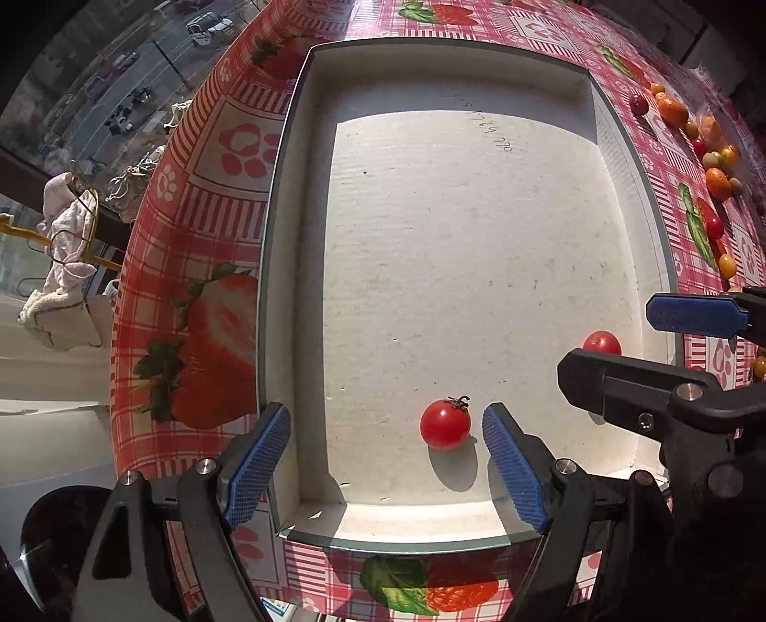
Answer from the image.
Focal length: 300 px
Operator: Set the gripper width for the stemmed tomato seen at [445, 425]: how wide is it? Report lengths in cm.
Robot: To grasp the stemmed tomato seen at [445, 425], the gripper must open about 2.2 cm.
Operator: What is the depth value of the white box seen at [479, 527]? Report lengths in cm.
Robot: The range from the camera to the white box seen at [479, 527] is 10.8 cm.
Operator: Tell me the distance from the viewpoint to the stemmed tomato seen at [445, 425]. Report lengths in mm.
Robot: The camera is separated from the stemmed tomato seen at [445, 425] by 115 mm.
